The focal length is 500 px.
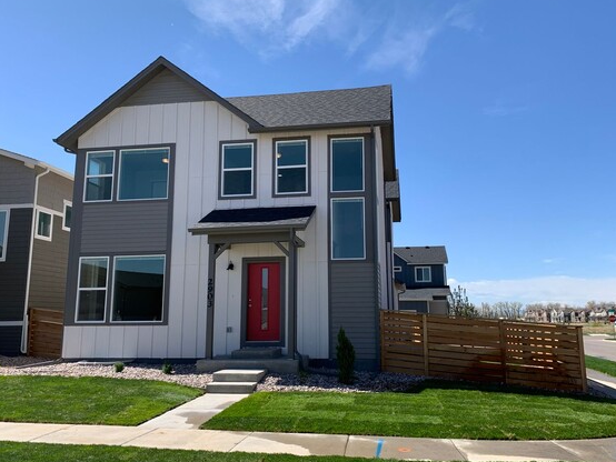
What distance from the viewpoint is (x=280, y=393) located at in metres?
9.44

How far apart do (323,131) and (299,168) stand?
119cm

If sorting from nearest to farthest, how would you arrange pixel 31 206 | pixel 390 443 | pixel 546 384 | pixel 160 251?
pixel 390 443 < pixel 546 384 < pixel 160 251 < pixel 31 206

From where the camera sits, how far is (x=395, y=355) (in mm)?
12325

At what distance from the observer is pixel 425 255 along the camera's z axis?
40.0 meters

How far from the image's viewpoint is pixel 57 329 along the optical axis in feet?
52.0

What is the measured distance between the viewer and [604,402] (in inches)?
387

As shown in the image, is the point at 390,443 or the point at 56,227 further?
the point at 56,227

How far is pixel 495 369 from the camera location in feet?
38.4

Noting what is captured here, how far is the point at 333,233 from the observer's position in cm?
1301

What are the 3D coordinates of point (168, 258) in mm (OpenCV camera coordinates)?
(-3782, 738, 13628)

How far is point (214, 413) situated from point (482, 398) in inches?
201

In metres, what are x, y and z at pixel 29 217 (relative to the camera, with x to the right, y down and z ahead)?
(-9.17, -0.46, 16.67)

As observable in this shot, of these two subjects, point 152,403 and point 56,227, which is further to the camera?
point 56,227

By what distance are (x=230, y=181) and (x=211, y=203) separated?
81 centimetres

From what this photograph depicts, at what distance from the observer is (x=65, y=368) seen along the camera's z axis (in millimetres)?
12620

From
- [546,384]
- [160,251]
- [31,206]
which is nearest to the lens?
[546,384]

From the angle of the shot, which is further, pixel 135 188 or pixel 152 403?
pixel 135 188

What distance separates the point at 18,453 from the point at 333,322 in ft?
25.9

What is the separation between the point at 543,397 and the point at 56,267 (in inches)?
622

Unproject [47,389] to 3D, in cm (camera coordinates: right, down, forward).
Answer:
(-501, 305, 976)

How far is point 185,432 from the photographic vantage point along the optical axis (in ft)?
22.8

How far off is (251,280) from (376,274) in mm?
3269
